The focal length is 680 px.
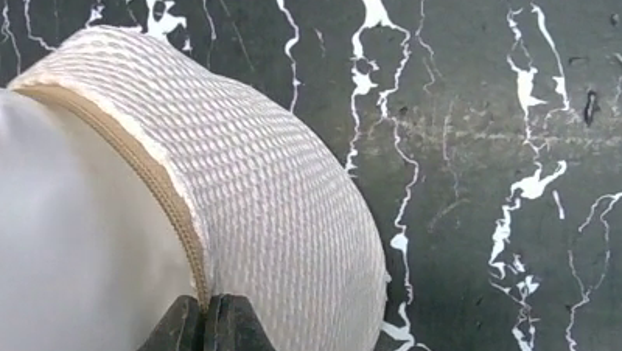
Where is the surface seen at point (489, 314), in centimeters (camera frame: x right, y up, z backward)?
(7.1, -5.7, -27.8)

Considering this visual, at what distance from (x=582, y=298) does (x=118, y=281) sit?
19.5 cm

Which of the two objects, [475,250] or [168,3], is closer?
[475,250]

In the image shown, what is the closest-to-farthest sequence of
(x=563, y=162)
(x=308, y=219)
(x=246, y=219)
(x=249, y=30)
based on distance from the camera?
(x=246, y=219)
(x=308, y=219)
(x=563, y=162)
(x=249, y=30)

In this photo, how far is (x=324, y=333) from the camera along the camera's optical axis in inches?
8.44

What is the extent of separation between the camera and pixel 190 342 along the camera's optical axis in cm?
11.6

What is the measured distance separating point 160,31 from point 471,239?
6.58 inches

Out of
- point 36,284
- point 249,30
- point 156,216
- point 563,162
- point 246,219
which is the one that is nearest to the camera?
point 36,284

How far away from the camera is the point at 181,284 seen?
0.526 ft

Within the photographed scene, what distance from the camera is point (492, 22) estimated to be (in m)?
0.285

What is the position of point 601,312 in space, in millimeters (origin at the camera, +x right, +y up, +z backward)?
(112, -54, -270)

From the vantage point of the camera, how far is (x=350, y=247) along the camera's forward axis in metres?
0.242

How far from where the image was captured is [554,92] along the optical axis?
0.915 feet

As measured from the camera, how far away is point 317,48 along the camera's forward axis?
0.980ft

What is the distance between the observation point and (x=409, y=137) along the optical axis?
289 mm

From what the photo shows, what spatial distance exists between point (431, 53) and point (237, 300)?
183mm

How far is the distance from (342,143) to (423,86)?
0.133 feet

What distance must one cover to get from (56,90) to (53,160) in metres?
0.033

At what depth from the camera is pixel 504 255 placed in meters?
0.278

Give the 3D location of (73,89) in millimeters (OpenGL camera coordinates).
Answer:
(-63, 23, -176)

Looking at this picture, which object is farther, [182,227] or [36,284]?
[182,227]

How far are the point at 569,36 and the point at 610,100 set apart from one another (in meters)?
0.029

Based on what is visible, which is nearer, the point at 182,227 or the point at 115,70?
the point at 182,227
